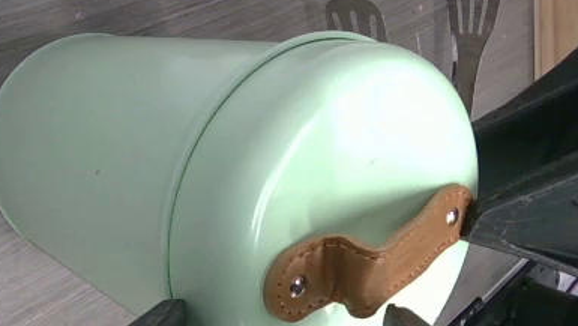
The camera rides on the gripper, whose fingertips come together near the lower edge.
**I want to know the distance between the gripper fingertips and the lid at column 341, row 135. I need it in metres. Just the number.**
0.046

